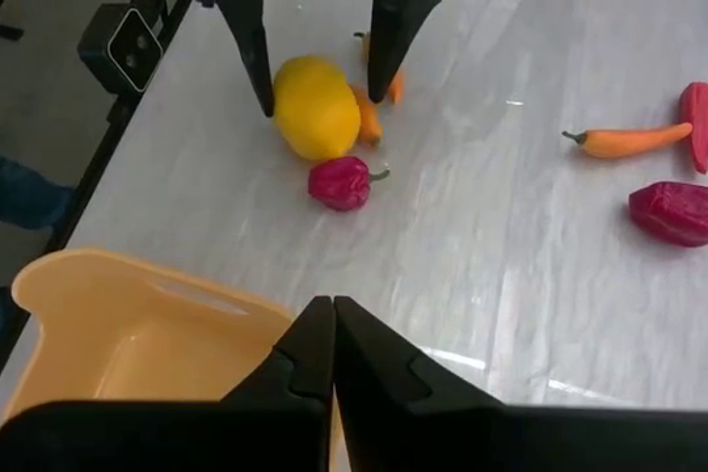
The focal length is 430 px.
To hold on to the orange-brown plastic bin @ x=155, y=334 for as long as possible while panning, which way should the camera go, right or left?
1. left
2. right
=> 1
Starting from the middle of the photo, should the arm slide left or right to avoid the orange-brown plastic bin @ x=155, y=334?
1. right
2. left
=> 1
